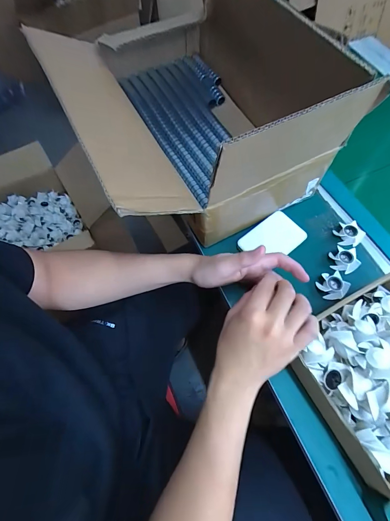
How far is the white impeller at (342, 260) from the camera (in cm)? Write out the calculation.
Edge pixels: (330, 265), (360, 265)
Actual size ≈ 4.8 cm
Apparent size = 360 - 330 = 30 px
Focal length ≈ 280 px
Depth = focal length * actual size / apparent size = 280 * 4.8 / 30 = 44.8 cm
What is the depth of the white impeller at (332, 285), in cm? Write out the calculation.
Edge pixels: (315, 285), (350, 285)
Actual size ≈ 5.5 cm
Apparent size = 350 - 315 = 35 px
Depth = focal length * actual size / apparent size = 280 * 5.5 / 35 = 44.0 cm
